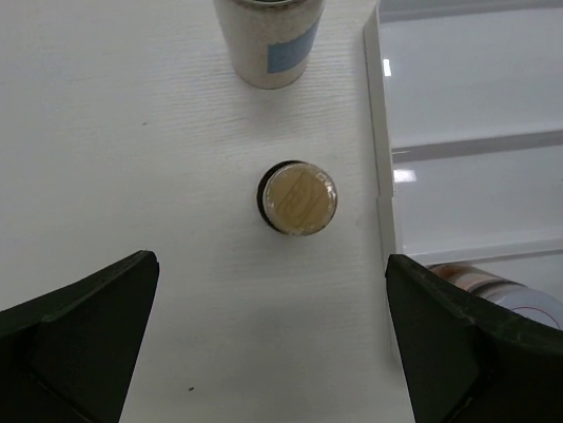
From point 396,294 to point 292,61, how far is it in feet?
0.538

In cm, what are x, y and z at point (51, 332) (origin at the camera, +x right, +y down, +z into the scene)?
(-4.7, 2.5, 8.4)

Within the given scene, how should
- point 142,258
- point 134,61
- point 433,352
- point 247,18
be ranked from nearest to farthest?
point 433,352 < point 142,258 < point 247,18 < point 134,61

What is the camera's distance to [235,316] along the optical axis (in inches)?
12.17

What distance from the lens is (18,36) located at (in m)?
0.297

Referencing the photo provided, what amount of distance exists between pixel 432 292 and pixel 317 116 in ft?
0.724

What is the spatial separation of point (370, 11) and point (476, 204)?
162 mm

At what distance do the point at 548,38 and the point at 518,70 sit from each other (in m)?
0.032

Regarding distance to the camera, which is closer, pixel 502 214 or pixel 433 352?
pixel 433 352

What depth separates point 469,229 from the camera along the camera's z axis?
0.306 m

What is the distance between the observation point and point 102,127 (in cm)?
30.1

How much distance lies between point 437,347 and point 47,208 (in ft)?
0.963

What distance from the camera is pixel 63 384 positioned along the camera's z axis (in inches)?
3.51

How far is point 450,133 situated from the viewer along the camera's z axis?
0.303 metres

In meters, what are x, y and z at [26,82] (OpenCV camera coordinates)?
(-0.184, -0.093, 0.299)

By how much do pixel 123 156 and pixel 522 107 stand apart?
296mm

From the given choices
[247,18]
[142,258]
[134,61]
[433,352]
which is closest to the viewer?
[433,352]

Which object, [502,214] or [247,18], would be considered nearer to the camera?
[247,18]

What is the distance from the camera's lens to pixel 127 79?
0.985 ft

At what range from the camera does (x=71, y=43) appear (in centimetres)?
29.8

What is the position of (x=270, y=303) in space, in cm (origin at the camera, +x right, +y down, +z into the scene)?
(-0.8, 6.9, 30.9)

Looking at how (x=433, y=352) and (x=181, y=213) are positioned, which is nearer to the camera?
(x=433, y=352)

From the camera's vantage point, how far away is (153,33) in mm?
299
